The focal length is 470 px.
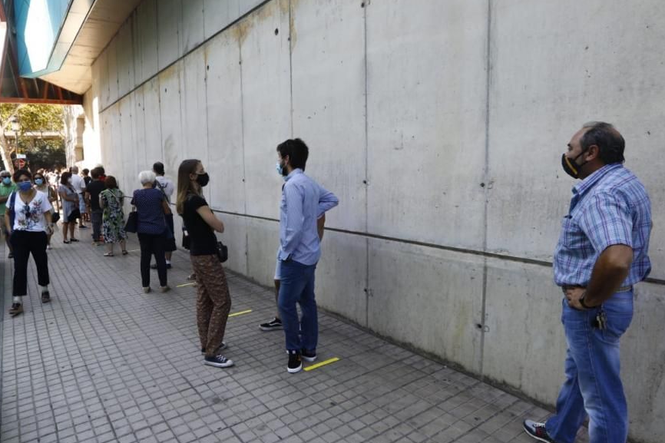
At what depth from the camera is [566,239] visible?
2505 mm

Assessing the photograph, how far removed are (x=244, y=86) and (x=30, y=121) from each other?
2843 cm

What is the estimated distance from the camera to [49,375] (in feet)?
13.2

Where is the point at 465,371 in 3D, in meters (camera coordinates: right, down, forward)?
(1.09, 1.24, 3.98)

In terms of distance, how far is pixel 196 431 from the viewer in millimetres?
3155

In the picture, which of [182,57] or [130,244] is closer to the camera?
[182,57]

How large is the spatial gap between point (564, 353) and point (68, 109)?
114 ft

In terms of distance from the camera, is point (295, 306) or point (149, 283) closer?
point (295, 306)

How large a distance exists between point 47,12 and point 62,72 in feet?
18.3

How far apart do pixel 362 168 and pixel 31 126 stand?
104 ft

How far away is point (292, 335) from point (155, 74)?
8.58 metres

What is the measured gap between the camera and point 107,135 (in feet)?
52.3

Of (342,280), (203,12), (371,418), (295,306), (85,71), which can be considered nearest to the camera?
(371,418)

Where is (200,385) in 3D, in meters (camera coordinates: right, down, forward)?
(-1.10, 1.36, 3.80)

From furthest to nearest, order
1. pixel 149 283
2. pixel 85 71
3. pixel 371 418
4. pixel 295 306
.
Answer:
pixel 85 71 → pixel 149 283 → pixel 295 306 → pixel 371 418

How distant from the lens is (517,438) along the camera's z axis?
314 cm

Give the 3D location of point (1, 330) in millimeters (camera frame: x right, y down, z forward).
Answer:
(-3827, 1262, 5103)

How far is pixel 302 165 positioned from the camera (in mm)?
4054

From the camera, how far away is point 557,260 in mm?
2576

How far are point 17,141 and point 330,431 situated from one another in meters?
31.8

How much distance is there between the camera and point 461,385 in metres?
3.82

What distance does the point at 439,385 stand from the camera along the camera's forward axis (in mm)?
3820

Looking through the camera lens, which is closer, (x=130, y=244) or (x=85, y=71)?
(x=130, y=244)
